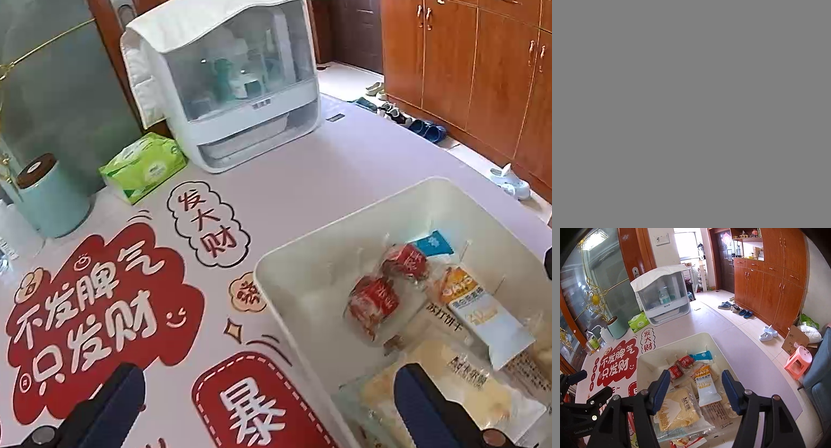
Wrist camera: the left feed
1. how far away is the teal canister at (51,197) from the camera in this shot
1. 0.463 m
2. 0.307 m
1
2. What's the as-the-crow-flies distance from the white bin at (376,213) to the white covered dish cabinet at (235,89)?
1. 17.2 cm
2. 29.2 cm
2
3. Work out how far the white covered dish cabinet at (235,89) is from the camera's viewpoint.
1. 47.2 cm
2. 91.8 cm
1
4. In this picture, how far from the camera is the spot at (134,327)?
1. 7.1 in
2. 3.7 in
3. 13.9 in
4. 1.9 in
3
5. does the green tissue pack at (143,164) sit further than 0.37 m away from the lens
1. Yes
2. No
1
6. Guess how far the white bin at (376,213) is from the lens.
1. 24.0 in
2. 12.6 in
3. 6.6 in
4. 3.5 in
2
